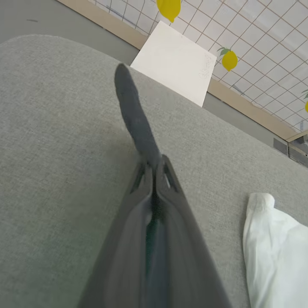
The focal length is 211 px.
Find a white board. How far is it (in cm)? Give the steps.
Position in the image: (175, 62)
Endpoints: (145, 43), (210, 80)
Apparent size = sqrt((210 - 145)**2 + (80 - 43)**2) = 75 px
Real size ~ 21.9 cm
Distance = focal length * real size / apparent size = 211 * 21.9 / 75 = 61.6 cm
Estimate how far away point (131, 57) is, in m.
0.761
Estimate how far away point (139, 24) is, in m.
0.699
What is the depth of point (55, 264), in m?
0.150
